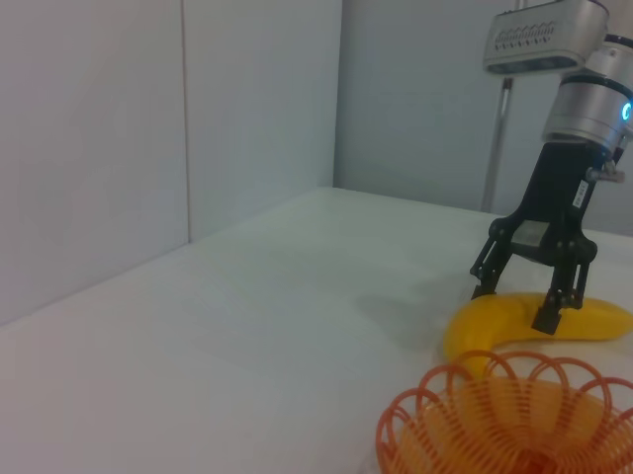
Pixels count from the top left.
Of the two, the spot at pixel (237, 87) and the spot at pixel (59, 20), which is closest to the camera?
spot at pixel (59, 20)
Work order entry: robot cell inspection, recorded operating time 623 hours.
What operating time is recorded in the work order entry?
623 hours
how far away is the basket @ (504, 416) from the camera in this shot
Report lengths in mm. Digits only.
353
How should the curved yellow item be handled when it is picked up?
It should be gripped gently around its middle and lifted slowly so that it is neither squeezed nor dropped.
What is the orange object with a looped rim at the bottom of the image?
It is an orange basket with a decorative looped rim.
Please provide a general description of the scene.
A robotic arm with a dark gripper reaches down to a curved yellow object on a white surface. An orange basket with a looped rim stands in the foreground, and plain pale panels enclose the area.
